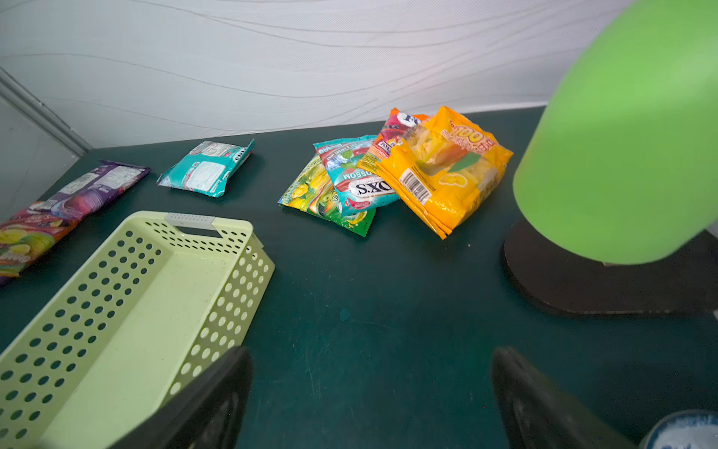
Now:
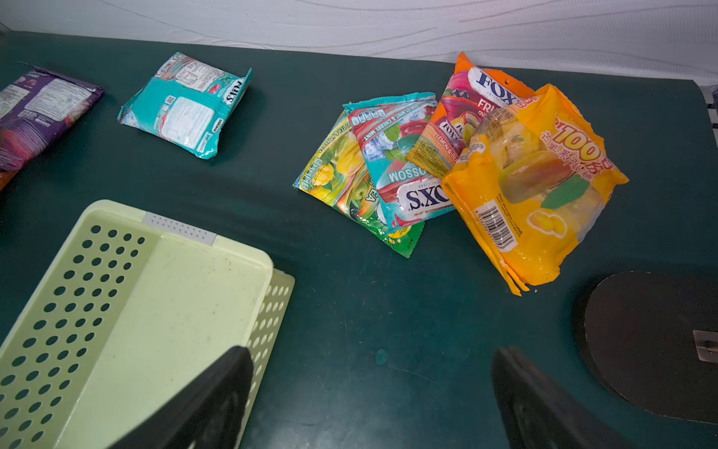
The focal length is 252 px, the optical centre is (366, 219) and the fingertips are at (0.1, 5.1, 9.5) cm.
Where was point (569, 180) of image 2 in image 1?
[466, 156]
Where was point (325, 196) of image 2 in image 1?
[301, 204]
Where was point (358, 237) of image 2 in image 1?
[326, 231]
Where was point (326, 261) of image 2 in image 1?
[300, 250]
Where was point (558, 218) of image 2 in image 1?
[459, 176]
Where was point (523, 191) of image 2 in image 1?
[437, 168]
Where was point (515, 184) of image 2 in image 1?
[431, 166]
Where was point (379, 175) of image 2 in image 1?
[336, 176]
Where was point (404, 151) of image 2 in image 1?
[355, 163]
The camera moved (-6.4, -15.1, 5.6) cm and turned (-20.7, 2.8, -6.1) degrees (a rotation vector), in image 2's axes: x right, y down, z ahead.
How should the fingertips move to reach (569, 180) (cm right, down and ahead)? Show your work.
Same point in image 1: (466, 156)
Lens distortion: small
With the camera's turn undone = (466, 156) rotated by (20.7, -2.8, 6.1) degrees = (480, 60)
Parallax in y = 60 − 180 = -120 px
Pixels from centre = 60 − 219 = -159 px
Depth = (focal length × move down − pixels from centre × move ahead) ÷ parallax = (252 × (-15.1) − (-159) × 5.6) ÷ (-120) = (-3805.2 − (-890.4)) ÷ (-120) = -2914.8 ÷ (-120) = 24.3 cm
Right of the camera ≈ 19.6 cm
Down from the camera ≈ -3.5 cm
From the fingertips = (right, down, depth) − fingertips = (19.6, -3.5, 24.3) − (0.1, 5.1, 9.5) = (19.5, -8.6, 14.8) cm
Is that point where the fingertips would close? no
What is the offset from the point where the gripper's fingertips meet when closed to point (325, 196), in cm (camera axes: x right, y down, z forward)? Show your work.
Same point in image 1: (301, 204)
Lens distortion: small
With the camera's turn undone = (301, 204) rotated by (20.7, -2.8, 6.1) degrees = (288, 97)
Parallax in y = 97 − 196 = -99 px
Pixels from centre = 97 − 219 = -122 px
Depth = (focal length × move down − pixels from centre × move ahead) ÷ parallax = (252 × (-15.1) − (-122) × 5.6) ÷ (-99) = (-3805.2 − (-683.2)) ÷ (-99) = -3122 ÷ (-99) = 31.5 cm
Right of the camera ≈ -5.0 cm
Down from the camera ≈ -2.7 cm
From the fingertips = (right, down, depth) − fingertips = (-5.0, -2.7, 31.5) − (0.1, 5.1, 9.5) = (-5.1, -7.8, 22.0) cm
Is that point where the fingertips would close? no
